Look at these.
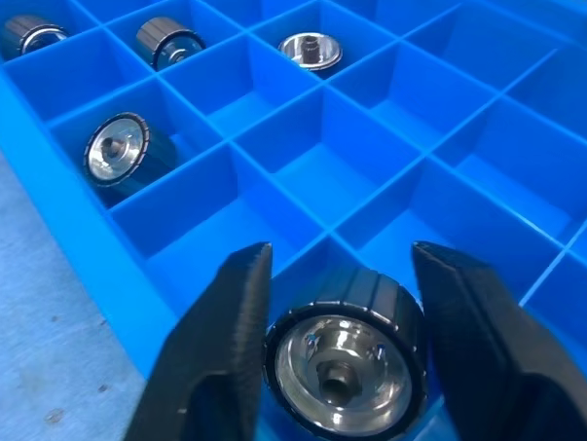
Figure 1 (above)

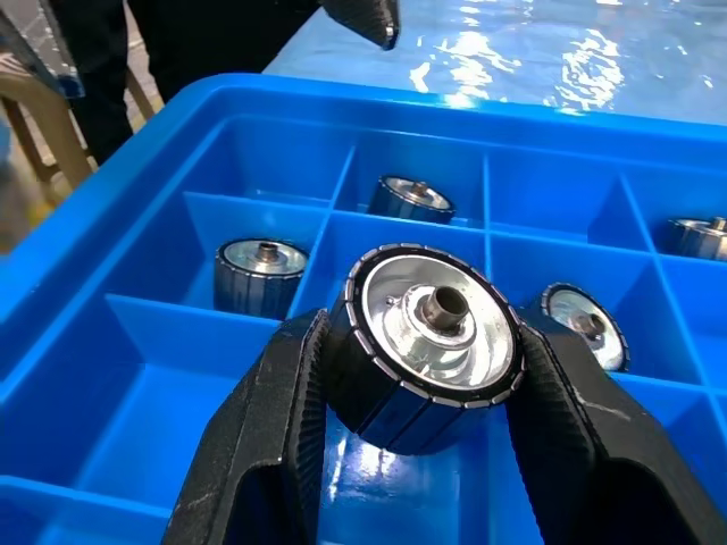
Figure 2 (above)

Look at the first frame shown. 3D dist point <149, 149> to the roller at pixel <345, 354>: 12.3 cm
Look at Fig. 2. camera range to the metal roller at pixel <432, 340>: 7.8 cm
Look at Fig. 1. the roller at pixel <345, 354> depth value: 8.2 cm
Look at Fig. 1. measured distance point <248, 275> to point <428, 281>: 4.4 cm
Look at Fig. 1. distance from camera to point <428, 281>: 9.4 cm
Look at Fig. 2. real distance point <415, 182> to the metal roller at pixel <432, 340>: 11.1 cm
